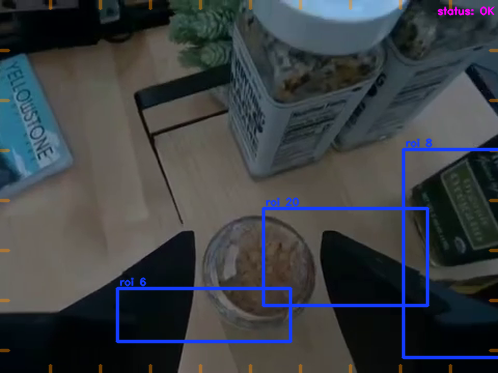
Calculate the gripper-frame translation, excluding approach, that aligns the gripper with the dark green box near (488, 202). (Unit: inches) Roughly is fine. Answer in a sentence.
Move the gripper 3 inches to the right and 0 inches up.
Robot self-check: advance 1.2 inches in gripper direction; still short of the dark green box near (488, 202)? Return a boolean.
False
